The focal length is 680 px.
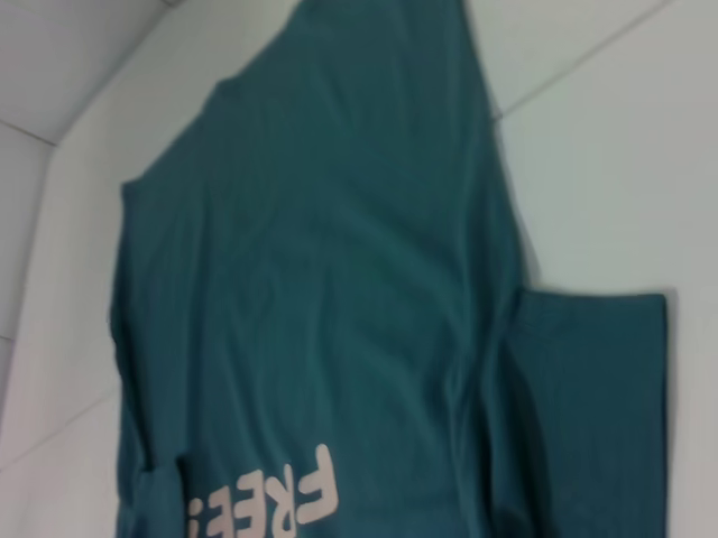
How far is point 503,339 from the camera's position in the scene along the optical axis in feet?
1.24

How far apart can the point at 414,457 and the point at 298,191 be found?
282 millimetres

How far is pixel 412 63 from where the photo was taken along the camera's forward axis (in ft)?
1.77

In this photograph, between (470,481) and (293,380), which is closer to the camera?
(470,481)

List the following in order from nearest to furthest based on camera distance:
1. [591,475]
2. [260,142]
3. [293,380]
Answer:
[591,475], [293,380], [260,142]

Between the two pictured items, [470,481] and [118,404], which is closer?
[470,481]

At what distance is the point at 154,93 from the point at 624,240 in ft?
2.54

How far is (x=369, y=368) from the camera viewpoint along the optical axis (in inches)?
17.96

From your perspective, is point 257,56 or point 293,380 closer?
point 293,380

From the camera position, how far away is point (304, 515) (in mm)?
458

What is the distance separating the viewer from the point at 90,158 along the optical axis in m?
1.07

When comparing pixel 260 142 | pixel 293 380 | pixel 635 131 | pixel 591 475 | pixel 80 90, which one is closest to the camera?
pixel 591 475

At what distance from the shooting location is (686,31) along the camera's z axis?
372 millimetres

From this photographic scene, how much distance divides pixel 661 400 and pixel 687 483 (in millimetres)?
37

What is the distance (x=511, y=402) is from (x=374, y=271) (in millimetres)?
162

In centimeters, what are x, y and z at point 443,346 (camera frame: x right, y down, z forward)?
(4.8, 4.6, 41.4)

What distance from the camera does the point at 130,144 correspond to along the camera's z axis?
3.143 feet

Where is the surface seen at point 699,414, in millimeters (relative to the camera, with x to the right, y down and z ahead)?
(147, 63, 302)

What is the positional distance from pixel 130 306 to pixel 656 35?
1.995ft

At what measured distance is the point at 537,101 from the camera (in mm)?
433

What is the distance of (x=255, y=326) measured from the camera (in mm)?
580

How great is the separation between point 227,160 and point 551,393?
1.566 ft

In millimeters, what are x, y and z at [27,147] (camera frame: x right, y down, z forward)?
(-595, -220, 1209)
